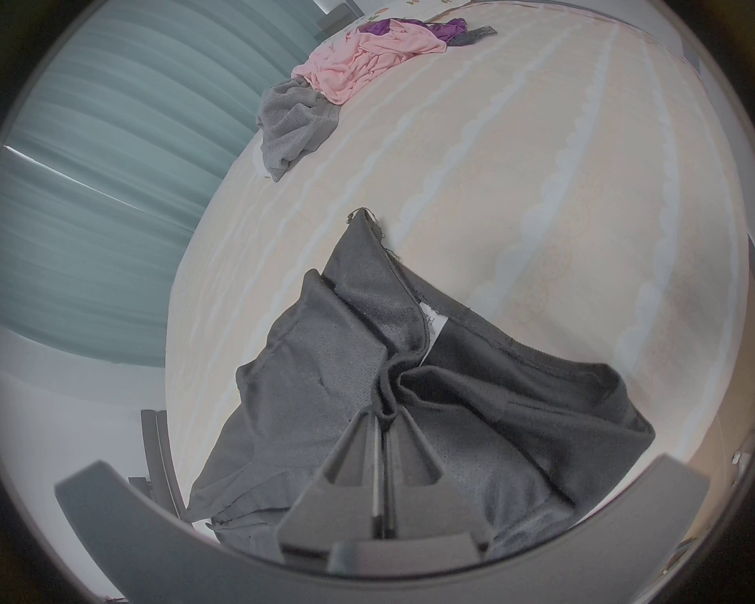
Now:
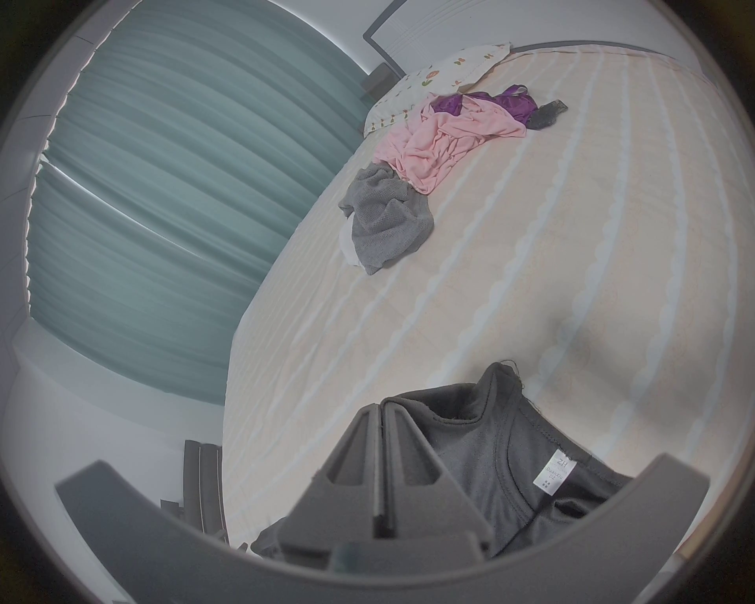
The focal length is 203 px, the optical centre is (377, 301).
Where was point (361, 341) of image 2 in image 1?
[257, 240]
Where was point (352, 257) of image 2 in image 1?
[261, 166]
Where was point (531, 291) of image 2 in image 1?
[403, 152]
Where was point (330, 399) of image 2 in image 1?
[229, 304]
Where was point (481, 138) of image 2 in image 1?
[403, 55]
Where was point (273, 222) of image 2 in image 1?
[210, 163]
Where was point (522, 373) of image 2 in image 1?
[382, 224]
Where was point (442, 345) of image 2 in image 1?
[315, 218]
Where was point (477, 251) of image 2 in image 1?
[364, 135]
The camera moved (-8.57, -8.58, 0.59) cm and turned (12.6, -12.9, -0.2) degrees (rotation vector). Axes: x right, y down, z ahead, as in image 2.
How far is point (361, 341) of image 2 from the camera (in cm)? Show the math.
In image 1: (257, 240)
Lens distortion: too large to triangulate
Depth by eye ≈ 30.0 cm
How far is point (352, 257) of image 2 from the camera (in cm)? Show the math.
In image 1: (261, 166)
Lens distortion: too large to triangulate
Depth by eye ≈ 37.8 cm
